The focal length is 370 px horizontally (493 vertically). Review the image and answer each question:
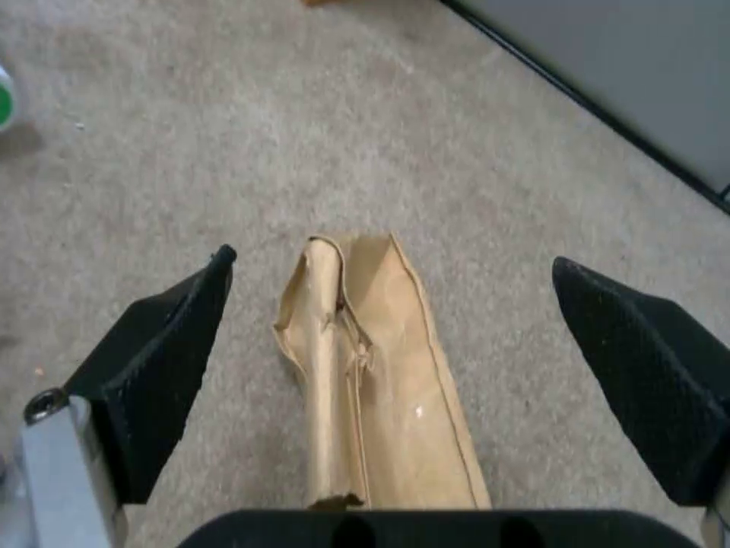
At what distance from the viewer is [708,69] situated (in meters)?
0.49

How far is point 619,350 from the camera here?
0.09m

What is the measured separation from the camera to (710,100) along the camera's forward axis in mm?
500
